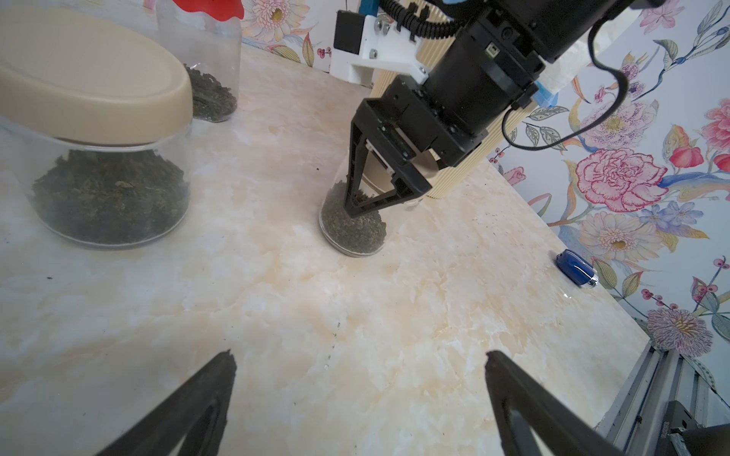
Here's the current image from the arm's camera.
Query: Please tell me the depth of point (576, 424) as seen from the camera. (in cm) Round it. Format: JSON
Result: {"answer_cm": 6}
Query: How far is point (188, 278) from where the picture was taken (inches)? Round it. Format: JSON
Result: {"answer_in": 7}
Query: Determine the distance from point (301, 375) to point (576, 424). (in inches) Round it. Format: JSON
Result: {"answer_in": 6}
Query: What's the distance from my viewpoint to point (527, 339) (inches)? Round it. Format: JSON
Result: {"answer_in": 13}
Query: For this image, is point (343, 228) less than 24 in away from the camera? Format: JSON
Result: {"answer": true}
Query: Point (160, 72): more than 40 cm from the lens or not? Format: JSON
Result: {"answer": false}
